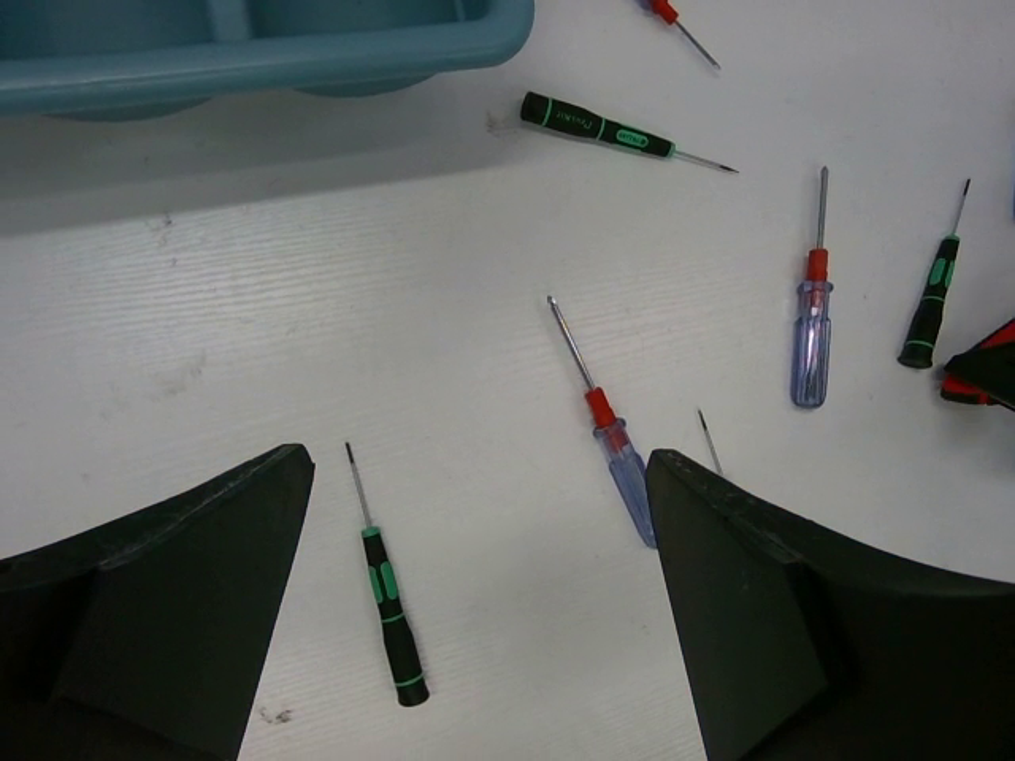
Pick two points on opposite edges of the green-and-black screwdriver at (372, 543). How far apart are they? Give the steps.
Physical span ≈ 14.6 cm
Opposite edges: (346, 443), (416, 705)
Span in pixels = sqrt((416 - 346)^2 + (705 - 443)^2) = 271 px
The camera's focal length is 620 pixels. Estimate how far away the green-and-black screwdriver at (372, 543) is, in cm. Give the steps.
Distance from the camera = focal length * physical span / span in pixels = 620 * 14.6 / 271 = 33.4 cm
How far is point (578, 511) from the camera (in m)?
0.370
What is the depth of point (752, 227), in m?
0.399
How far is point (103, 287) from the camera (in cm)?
32.0
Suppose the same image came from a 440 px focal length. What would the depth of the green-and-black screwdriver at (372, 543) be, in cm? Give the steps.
Distance from the camera = focal length * physical span / span in pixels = 440 * 14.6 / 271 = 23.7 cm
